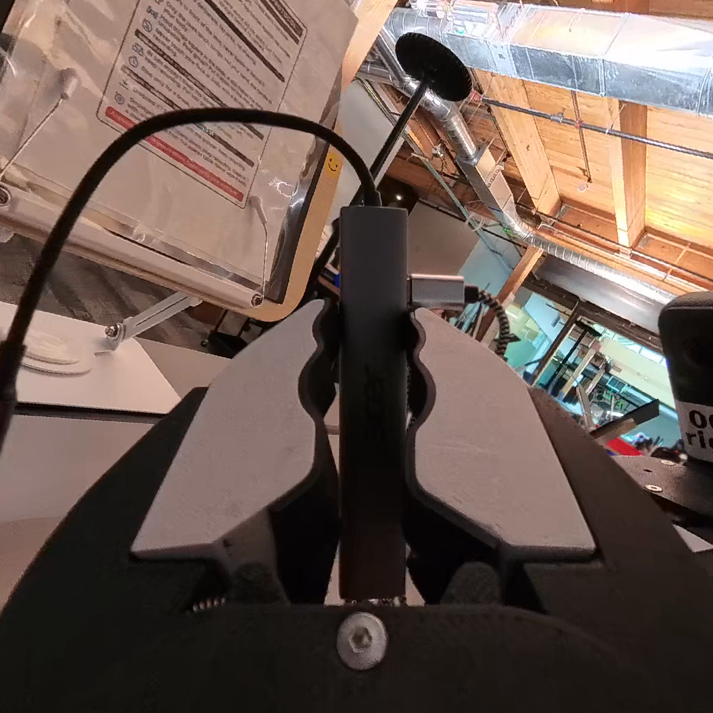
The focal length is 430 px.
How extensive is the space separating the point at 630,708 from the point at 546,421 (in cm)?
4.7

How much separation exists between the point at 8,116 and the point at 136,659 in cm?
31.2

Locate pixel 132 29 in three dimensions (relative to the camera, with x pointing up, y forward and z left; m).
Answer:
(0.220, 0.286, 0.149)

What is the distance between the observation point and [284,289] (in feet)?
1.436

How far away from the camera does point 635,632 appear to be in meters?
0.054

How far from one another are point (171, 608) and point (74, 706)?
0.042 feet

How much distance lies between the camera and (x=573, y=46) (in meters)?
2.348

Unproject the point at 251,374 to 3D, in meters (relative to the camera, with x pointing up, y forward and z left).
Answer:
(-0.003, 0.100, 0.024)

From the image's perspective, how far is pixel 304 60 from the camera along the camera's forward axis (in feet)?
1.288

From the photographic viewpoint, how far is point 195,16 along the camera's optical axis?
31.3 cm

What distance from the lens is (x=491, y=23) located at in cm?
256.8

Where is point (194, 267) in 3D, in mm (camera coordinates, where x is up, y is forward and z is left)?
(74, 351, 129)

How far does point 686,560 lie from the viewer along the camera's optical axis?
0.061 m

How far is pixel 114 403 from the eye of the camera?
0.383m

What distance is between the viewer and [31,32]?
249 millimetres
